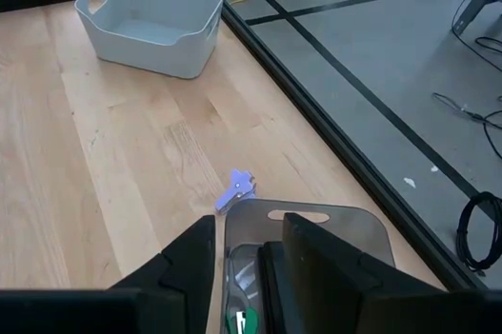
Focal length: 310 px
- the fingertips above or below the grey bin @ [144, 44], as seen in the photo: below
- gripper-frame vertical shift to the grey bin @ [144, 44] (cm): up by 7
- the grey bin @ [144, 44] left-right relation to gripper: left
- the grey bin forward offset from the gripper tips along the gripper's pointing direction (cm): 38
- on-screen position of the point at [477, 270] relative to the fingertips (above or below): below
